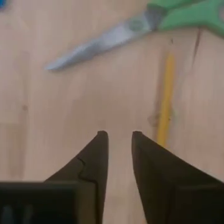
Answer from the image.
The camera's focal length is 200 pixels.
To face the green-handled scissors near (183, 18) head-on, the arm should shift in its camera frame up.
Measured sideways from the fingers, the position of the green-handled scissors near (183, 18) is 53 millimetres to the right.
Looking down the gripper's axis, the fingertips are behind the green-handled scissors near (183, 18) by 75 millimetres.
